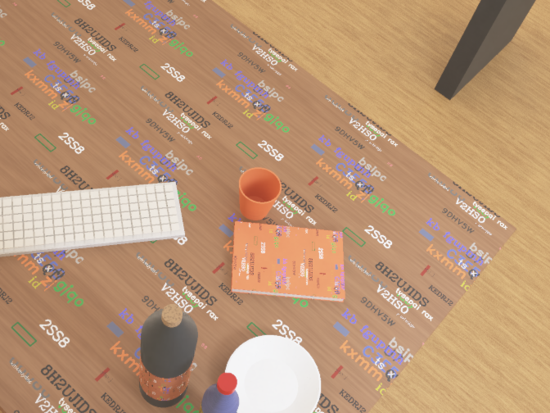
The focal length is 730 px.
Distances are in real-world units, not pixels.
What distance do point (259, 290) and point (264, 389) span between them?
0.641 ft

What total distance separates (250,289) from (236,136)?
1.275ft

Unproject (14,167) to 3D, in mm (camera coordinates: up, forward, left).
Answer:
(81, 1511, 542)

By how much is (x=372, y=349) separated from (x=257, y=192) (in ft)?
1.327

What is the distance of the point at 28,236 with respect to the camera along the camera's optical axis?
1.415m

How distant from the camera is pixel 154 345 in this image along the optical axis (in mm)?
1099

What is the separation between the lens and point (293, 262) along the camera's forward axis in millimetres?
1486

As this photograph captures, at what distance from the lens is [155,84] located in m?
1.693

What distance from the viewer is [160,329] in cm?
108.4

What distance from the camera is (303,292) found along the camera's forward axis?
4.771ft

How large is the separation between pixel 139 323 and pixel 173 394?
183 mm

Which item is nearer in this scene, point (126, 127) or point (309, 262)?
point (309, 262)

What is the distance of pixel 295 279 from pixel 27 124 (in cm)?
66.9

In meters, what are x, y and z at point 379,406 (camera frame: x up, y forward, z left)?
(-0.625, 2.307, -0.327)

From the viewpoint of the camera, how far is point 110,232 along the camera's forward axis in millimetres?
1450

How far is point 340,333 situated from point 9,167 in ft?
2.493

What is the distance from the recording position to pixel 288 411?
1328mm

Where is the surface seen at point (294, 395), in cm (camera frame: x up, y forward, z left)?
(-34.7, 135.0, -3.5)

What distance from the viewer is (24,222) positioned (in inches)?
56.28
